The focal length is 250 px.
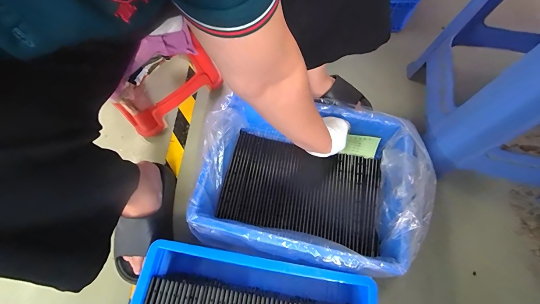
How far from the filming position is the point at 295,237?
1.523ft

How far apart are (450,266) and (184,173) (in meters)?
0.631

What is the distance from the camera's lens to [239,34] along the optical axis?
0.219 meters

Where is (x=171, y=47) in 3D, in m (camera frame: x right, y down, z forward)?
(-0.195, -0.207, 0.501)

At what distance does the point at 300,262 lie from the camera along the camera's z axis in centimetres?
45.2

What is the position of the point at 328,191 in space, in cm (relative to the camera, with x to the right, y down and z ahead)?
(13.8, 9.2, 59.3)

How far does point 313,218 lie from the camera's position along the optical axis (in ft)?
1.865

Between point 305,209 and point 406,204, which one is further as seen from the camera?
point 305,209

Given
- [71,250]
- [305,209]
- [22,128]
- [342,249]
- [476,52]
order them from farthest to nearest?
[476,52]
[305,209]
[342,249]
[71,250]
[22,128]

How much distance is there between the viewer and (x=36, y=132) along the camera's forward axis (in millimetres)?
238

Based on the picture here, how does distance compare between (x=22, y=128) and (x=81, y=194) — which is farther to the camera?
(x=81, y=194)

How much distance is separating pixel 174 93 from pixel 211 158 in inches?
9.10

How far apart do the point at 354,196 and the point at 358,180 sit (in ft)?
0.125

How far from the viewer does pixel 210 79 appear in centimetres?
66.9

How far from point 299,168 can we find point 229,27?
0.447 meters

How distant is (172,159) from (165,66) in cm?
27.4

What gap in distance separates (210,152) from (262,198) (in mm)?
168

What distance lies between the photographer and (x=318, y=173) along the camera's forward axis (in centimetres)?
61.2

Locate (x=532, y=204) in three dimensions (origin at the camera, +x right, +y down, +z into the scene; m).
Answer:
(0.596, 0.120, 0.573)

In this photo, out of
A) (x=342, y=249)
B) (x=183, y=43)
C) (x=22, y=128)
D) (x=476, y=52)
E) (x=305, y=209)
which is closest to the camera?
(x=22, y=128)

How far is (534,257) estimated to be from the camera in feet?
1.738

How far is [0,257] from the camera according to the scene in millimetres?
239
